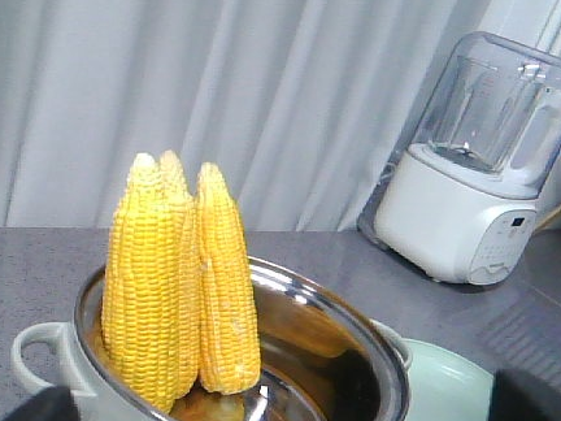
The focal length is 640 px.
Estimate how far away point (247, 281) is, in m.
0.507
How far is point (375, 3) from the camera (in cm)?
87.6
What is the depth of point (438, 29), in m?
0.955
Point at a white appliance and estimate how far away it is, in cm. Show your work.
Location: (456, 211)
Edge pixels: (428, 274), (534, 50)
Size in the image = √((534 − 428)² + (274 − 50)²) = 248 px
Actual size ≈ 36.4 cm
Distance = focal length × actual size ÷ size in the image = 640 × 36.4 ÷ 248 = 93.9 cm
